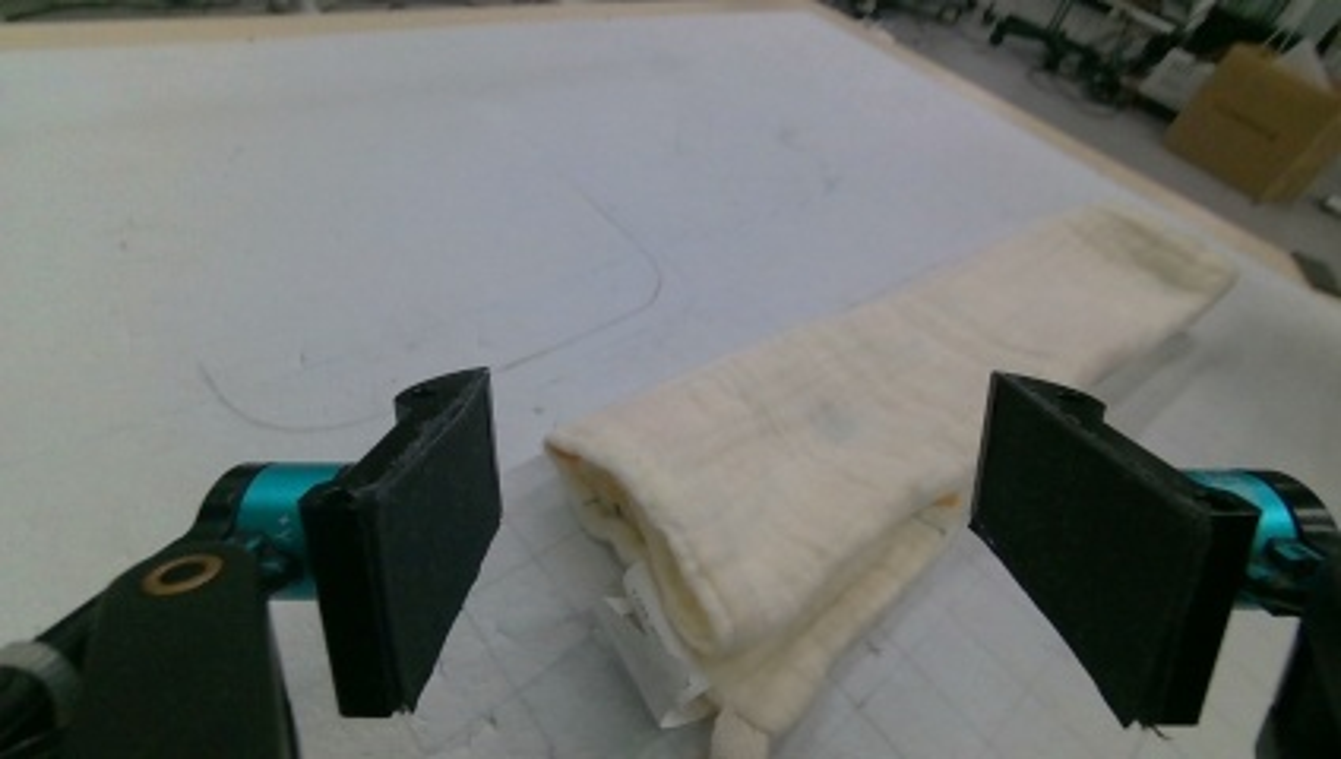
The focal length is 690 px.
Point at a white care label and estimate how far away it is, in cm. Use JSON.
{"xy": [668, 678], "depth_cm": 13.4}
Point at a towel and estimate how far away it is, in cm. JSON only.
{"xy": [770, 479], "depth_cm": 17.6}
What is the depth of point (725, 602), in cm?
13.4
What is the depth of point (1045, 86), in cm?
291.8
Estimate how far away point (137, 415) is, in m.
0.165
